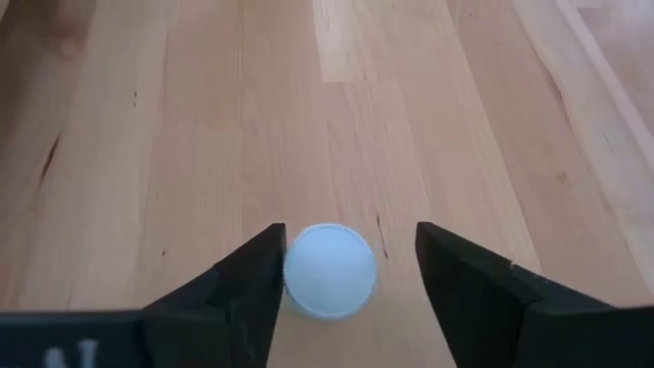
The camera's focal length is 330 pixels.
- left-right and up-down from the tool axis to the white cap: 9 mm to the left / 0 mm down
